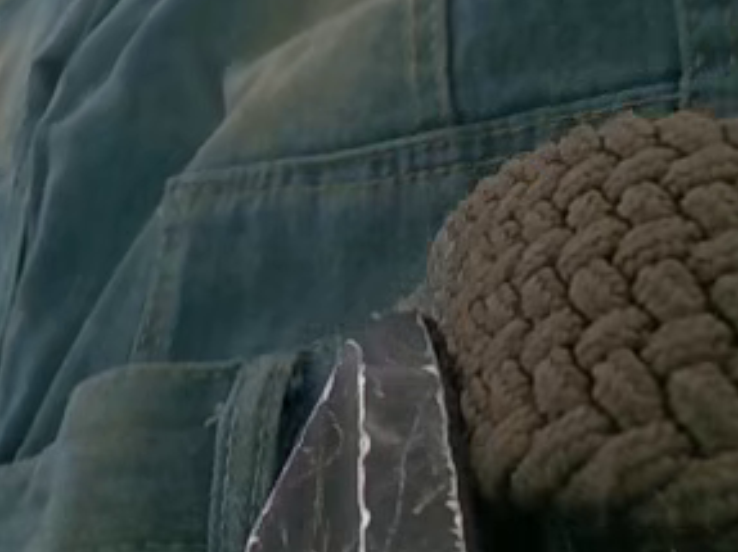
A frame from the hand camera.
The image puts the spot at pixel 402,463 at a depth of 7 centimetres.
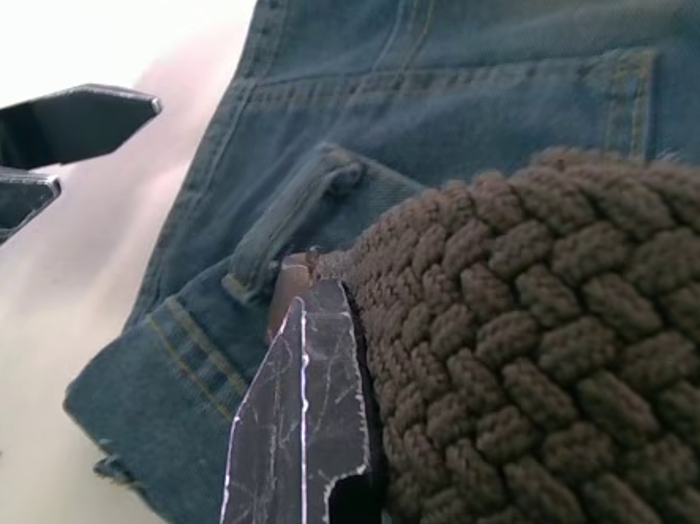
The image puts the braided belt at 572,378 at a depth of 6 centimetres.
